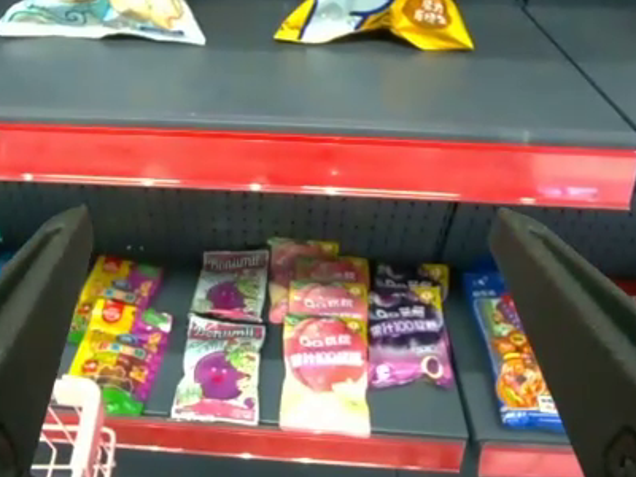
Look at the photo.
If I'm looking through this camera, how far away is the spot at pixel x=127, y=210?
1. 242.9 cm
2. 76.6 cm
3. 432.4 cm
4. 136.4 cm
2
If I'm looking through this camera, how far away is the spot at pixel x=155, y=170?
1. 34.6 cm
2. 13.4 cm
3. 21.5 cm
1
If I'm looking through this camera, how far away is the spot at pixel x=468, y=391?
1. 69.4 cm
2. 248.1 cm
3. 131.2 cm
1
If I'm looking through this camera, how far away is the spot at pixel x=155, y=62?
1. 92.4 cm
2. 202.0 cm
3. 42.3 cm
3
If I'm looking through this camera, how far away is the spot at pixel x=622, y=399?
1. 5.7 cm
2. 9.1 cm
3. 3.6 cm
2
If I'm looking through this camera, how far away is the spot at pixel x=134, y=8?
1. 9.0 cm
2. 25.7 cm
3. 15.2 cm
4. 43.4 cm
4
